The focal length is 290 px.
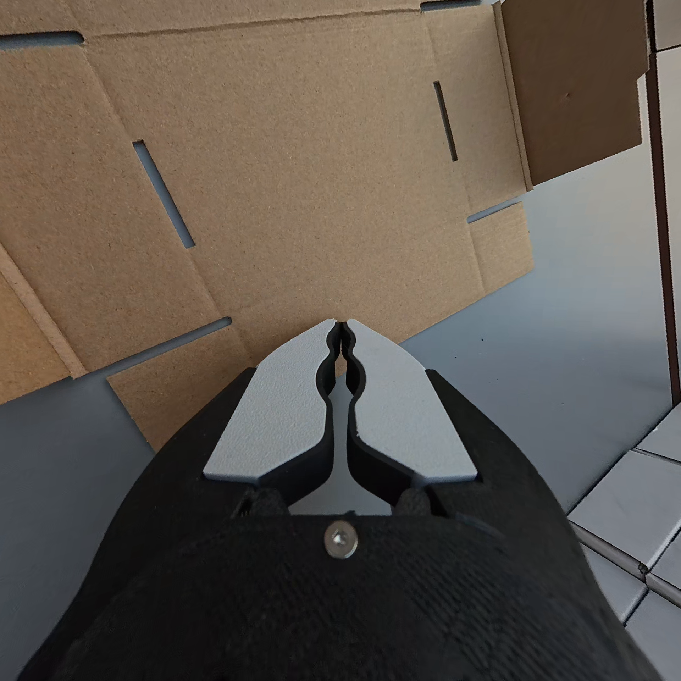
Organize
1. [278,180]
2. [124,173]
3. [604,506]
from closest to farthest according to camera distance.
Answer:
[124,173] → [278,180] → [604,506]

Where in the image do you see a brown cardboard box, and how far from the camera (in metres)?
[294,166], 0.131 metres

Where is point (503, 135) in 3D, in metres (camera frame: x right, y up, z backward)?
(0.102, 0.128, -0.178)

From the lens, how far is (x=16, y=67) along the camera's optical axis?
0.306 ft

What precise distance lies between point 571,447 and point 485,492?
10.09 inches

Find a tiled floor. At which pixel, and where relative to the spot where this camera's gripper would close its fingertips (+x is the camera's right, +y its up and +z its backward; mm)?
[626,516], offset (231, -150, -86)

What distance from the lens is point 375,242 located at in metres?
0.152

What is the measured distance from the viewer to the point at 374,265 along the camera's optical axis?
153mm

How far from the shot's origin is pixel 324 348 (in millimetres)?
106

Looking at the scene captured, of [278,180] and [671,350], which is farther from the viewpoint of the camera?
[671,350]

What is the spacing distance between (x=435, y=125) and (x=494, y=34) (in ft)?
0.234

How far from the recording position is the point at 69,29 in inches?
3.82

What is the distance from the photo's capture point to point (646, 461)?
262mm

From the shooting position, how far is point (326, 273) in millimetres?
143

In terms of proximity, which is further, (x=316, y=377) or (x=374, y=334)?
(x=374, y=334)

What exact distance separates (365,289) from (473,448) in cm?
10.0

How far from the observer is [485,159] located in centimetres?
17.4

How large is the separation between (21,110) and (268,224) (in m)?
0.084

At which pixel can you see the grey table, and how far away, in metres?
(552, 331), 0.218 metres

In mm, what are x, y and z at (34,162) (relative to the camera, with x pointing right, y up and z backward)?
(-104, 61, -97)
